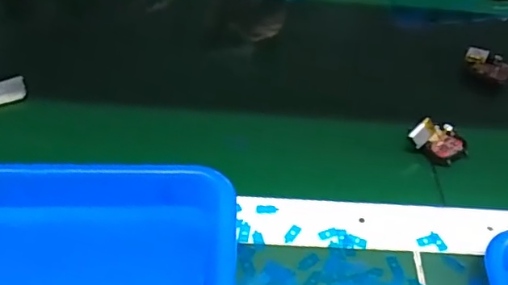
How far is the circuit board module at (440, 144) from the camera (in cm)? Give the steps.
Edge pixels: (423, 119), (458, 159)
True span ≈ 4.6 cm
Span in the image = √((458 - 423)² + (159 - 119)²) = 53 px
Focal length ≈ 530 px
Distance from the camera = focal length · true span / span in the image = 530 · 4.6 / 53 = 46.0 cm
